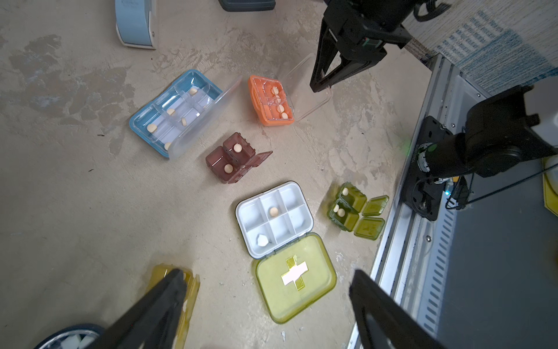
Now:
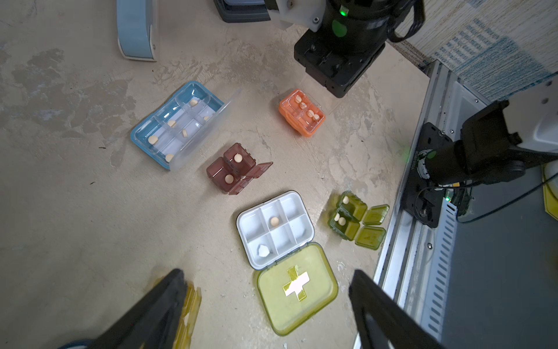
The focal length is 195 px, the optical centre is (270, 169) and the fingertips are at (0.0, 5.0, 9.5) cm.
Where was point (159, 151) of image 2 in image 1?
[158, 139]
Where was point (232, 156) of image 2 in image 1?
[231, 146]
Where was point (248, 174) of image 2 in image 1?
[247, 163]
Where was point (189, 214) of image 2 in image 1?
[188, 203]
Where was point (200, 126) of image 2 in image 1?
[199, 115]
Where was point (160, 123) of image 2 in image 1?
[159, 111]
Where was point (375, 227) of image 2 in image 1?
[374, 218]
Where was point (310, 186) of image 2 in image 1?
[310, 177]
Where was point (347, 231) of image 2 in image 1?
[346, 222]
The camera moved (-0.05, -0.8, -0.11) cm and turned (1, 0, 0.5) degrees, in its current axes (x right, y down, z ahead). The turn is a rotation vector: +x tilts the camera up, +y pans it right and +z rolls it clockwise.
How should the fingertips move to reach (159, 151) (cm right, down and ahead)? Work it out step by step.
Match in image 1: (158, 139)
Lens distortion: small
With the camera's turn undone = (158, 139) rotated by (-1, 0, -0.5) degrees = (158, 143)
Shift in y = 143 - 151 = -8 px, too small to triangulate
Depth by eye ≈ 23.9 cm
Right of the camera ≈ -13.5 cm
Down from the camera ≈ -2.0 cm
From the fingertips = (right, down, depth) - fingertips = (-13.5, -2.0, 23.9) - (0.0, 5.0, 9.5) = (-13.5, -7.0, 14.4) cm
If I closed now, would that point be between the fingertips? no
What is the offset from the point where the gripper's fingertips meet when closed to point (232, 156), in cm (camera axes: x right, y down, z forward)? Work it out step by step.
Match in image 1: (231, 146)
Lens distortion: small
With the camera's turn undone = (231, 146) rotated by (-1, 0, -0.5) degrees = (231, 150)
Shift in y = 150 - 156 = -6 px, too small to triangulate
Depth by eye ≈ 24.9 cm
Right of the camera ≈ -4.8 cm
Down from the camera ≈ -1.5 cm
From the fingertips = (right, down, depth) - fingertips = (-4.8, -1.5, 24.9) - (0.0, 5.0, 9.5) = (-4.8, -6.5, 15.4) cm
If I closed now, would that point be between the fingertips? no
